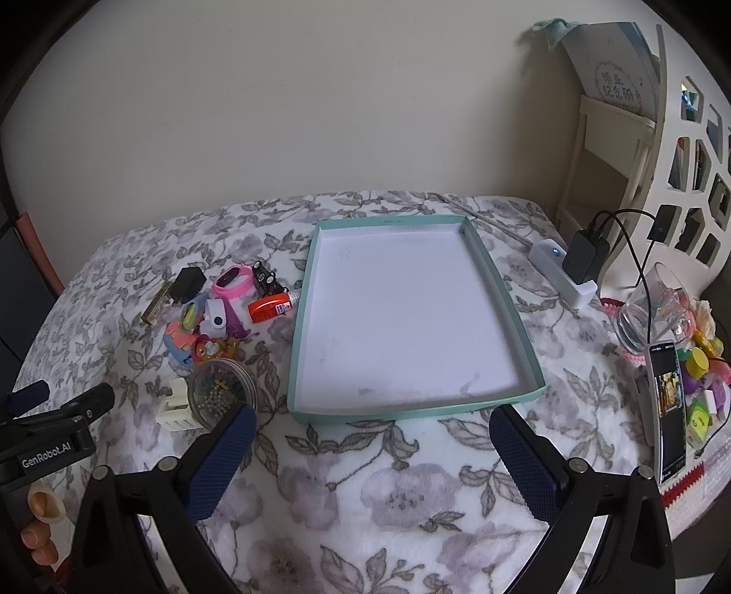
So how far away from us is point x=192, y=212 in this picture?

It's roughly 57.1 cm from the lens.

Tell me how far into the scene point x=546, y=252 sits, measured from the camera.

The camera is 33.5 cm from point x=546, y=252.

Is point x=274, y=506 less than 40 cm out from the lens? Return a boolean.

true

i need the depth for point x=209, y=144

It's roughly 45.1 cm from the lens.

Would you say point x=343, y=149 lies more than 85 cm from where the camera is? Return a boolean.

false

